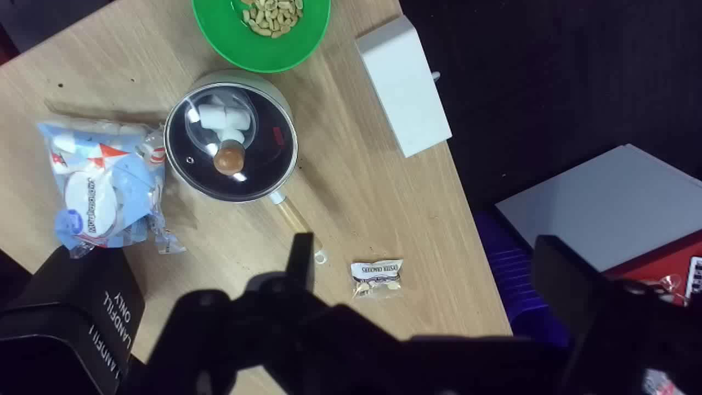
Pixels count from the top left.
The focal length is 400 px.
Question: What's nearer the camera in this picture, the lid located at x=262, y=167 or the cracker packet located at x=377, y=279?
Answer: The lid.

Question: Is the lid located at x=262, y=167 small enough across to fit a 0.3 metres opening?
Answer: Yes.

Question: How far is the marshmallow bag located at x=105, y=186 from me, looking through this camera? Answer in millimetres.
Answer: 535 millimetres.

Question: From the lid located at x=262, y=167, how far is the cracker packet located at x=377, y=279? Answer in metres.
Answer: 0.358 metres.

